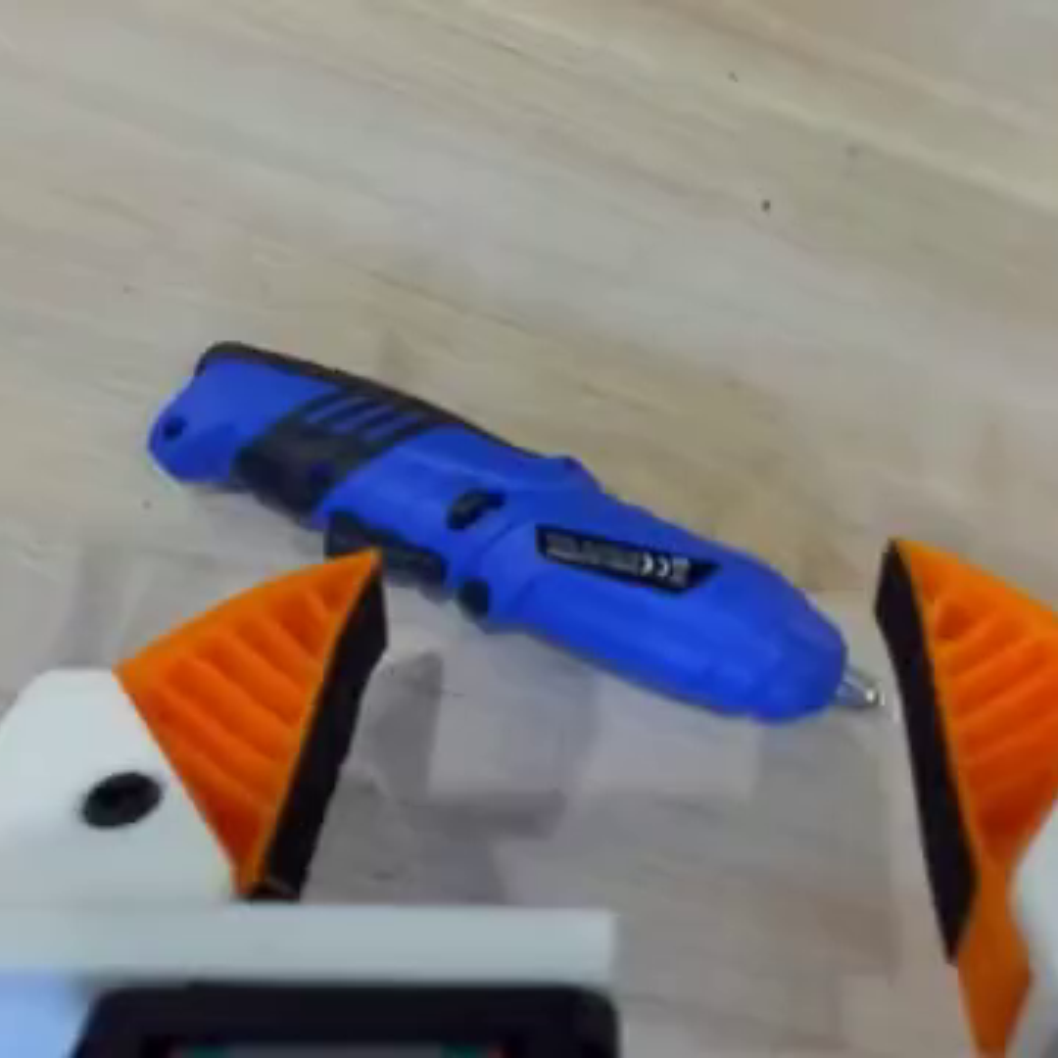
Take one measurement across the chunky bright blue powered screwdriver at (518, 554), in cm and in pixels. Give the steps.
True span ~ 5.3 cm
Opposite edges: (490, 627), (558, 455)
Apparent span = sqrt((558 - 490)**2 + (627 - 455)**2) = 185 px
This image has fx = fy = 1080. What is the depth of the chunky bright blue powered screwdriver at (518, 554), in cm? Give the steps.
Depth = focal length * true span / apparent span = 1080 * 5.3 / 185 = 30.9 cm
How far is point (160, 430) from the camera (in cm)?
29.5
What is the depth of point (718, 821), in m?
0.321
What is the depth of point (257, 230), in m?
0.353
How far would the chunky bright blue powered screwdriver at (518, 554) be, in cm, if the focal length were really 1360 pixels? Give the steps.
Depth = focal length * true span / apparent span = 1360 * 5.3 / 185 = 39.0 cm
